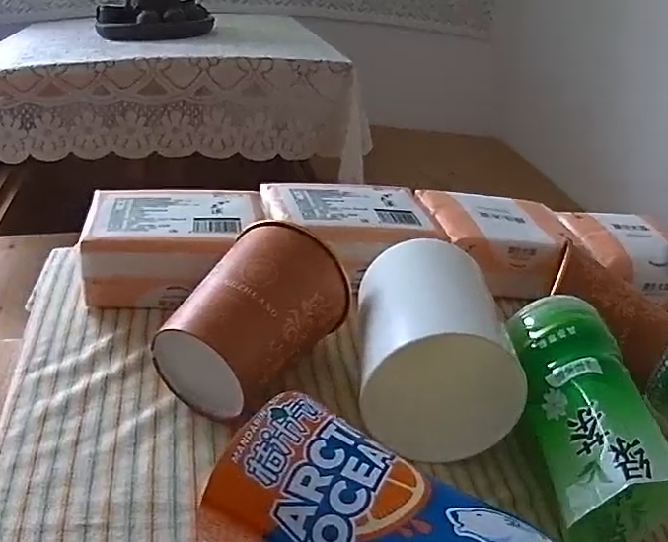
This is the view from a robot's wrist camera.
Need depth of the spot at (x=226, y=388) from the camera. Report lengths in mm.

about 261 mm

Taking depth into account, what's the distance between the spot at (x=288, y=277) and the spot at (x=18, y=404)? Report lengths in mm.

about 149 mm

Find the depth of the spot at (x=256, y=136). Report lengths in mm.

about 1045 mm

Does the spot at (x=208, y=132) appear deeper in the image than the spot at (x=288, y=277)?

yep

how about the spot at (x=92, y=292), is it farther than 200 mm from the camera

yep

